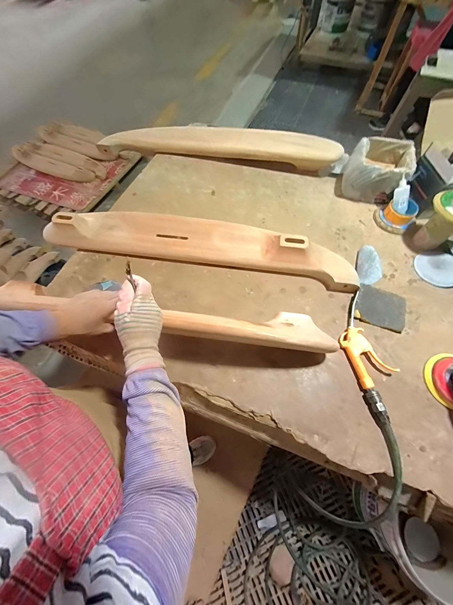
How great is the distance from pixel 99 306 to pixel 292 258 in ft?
1.486

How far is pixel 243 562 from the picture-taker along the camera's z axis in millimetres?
992

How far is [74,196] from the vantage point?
1.719 m

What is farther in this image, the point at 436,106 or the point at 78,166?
the point at 78,166

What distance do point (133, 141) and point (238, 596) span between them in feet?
5.988

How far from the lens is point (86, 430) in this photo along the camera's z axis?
0.798ft

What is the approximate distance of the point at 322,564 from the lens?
0.996m

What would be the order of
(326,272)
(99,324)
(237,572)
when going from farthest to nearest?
(237,572) > (326,272) > (99,324)

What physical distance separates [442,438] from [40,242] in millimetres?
2034

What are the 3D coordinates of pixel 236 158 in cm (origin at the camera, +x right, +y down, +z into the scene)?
(3.6, -51.4, 84.0)

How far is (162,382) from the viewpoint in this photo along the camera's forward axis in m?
0.353

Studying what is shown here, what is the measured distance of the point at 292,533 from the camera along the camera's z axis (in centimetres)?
103.9

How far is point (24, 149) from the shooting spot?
5.868 feet

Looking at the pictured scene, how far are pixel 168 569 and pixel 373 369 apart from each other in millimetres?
518

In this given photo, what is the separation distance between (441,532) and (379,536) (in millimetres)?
284

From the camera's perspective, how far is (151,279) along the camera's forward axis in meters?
0.652

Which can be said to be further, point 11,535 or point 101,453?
point 101,453

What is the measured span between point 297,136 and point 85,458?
37.66 inches

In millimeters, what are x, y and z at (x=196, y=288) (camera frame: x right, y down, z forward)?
(-81, -39, 634)

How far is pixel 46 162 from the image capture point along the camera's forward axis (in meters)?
1.803

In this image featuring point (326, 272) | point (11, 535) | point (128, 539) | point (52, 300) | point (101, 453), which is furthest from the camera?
point (326, 272)

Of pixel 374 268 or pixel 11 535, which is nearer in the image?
pixel 11 535

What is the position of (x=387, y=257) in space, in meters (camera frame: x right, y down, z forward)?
(0.445, -0.126, 0.660)
